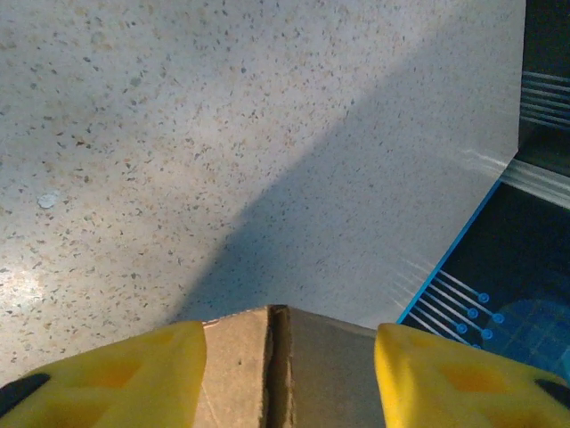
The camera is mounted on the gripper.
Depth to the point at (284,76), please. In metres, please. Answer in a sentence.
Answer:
Seen from the camera, the point at (284,76) lies at a depth of 0.223 m.
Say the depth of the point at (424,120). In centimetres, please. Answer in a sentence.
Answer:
The depth of the point at (424,120) is 37.1 cm.
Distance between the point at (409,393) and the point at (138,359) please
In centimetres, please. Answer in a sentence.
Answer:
Measured point to point, the point at (409,393) and the point at (138,359) are 5.5 cm apart.
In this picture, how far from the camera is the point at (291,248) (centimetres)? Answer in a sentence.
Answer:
The depth of the point at (291,248) is 32.0 cm.
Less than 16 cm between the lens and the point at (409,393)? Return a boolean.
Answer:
True
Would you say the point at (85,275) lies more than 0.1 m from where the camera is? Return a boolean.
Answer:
True
